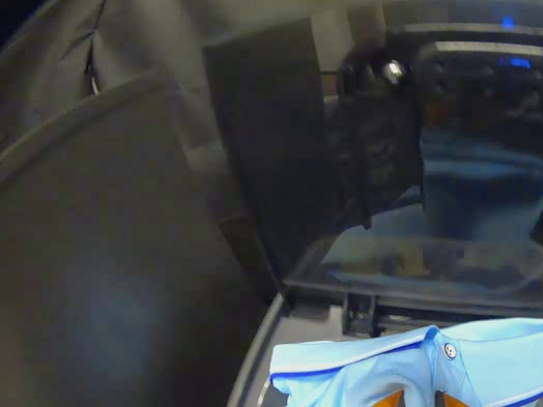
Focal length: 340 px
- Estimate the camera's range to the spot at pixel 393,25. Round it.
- 5 inches
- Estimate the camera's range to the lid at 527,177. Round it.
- 5 inches
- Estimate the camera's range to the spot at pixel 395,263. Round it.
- 8 inches
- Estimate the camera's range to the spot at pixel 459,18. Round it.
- 4 inches
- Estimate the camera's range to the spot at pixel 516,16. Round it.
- 4 inches
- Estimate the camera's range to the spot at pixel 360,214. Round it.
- 7 inches
